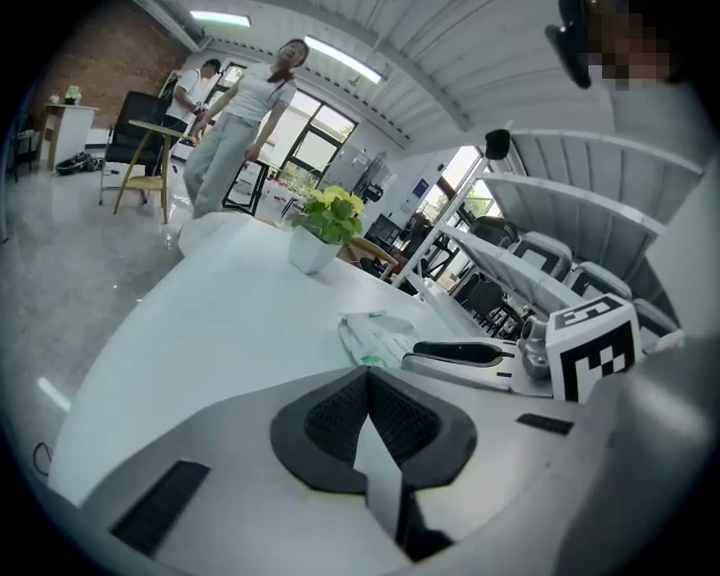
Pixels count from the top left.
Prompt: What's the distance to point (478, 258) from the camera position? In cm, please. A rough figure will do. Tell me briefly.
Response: The distance from the camera to point (478, 258) is 95 cm.

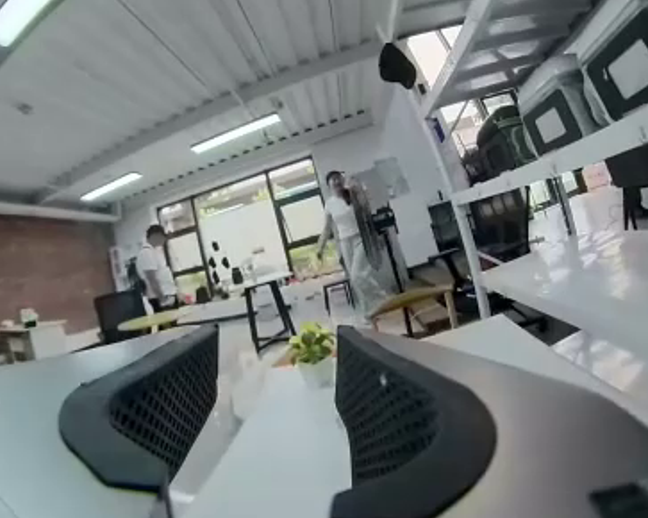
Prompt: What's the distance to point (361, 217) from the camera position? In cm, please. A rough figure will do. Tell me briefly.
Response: The distance from the camera to point (361, 217) is 207 cm.

